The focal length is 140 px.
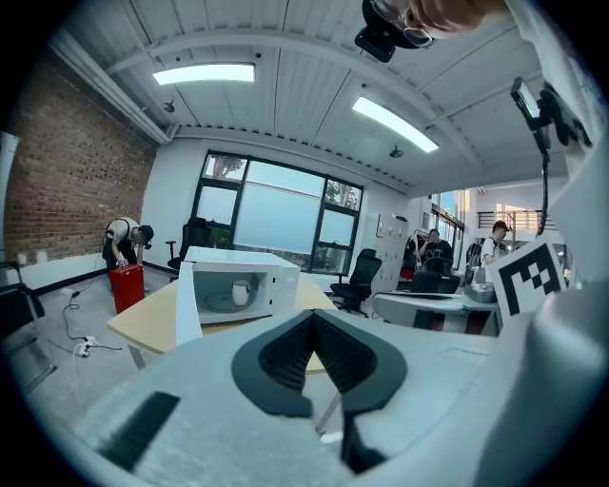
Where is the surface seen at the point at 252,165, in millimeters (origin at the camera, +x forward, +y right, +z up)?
(2619, -1084, 1564)

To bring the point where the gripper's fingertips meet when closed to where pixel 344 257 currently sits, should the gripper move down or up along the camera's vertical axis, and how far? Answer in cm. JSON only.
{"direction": "down", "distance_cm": 28.0}

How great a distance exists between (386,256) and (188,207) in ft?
13.16

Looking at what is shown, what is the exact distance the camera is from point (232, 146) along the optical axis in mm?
2302

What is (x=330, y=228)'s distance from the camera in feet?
10.02

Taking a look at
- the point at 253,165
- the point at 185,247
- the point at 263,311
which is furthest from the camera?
the point at 253,165

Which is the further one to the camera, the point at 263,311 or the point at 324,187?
the point at 324,187

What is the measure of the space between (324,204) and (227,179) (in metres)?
2.05

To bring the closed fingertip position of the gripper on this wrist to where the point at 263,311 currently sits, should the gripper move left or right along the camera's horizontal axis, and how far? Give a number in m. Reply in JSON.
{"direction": "left", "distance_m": 0.192}

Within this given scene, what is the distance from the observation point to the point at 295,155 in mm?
2551

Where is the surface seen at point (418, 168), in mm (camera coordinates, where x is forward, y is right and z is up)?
(2207, 2195, 1451)

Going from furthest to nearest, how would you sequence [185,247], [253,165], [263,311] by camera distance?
1. [253,165]
2. [185,247]
3. [263,311]

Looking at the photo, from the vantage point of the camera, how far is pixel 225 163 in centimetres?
248.9

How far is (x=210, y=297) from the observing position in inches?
21.46

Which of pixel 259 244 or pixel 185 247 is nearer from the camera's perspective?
pixel 185 247

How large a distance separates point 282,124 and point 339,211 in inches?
79.62

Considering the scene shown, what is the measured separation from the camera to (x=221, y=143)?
2.24 metres

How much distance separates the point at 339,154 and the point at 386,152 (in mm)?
907

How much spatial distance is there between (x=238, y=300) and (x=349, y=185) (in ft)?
10.59

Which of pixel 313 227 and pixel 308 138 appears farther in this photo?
pixel 313 227

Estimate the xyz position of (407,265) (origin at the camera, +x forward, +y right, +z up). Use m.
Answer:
(3.004, 2.436, -0.556)

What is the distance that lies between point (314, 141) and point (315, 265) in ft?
8.10

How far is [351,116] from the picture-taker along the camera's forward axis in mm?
1536

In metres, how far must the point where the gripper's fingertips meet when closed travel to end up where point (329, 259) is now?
3.07

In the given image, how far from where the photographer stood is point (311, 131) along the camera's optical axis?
79.88 inches

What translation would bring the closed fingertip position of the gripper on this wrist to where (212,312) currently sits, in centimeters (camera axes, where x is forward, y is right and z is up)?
(35.4, -36.7, -21.6)

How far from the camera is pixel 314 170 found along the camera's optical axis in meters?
2.87
